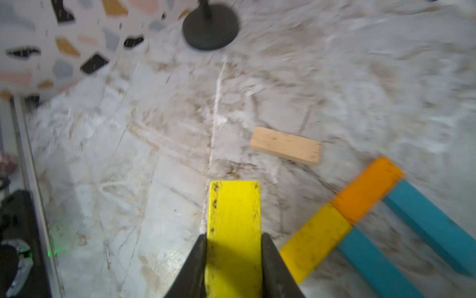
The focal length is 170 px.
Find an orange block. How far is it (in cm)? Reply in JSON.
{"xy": [380, 176], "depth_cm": 19.3}
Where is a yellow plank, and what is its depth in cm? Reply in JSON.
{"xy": [233, 277], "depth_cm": 7.8}
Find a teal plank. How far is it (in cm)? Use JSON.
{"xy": [405, 195], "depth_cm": 18.3}
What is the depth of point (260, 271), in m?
0.079
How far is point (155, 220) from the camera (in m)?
0.217
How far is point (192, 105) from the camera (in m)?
0.277
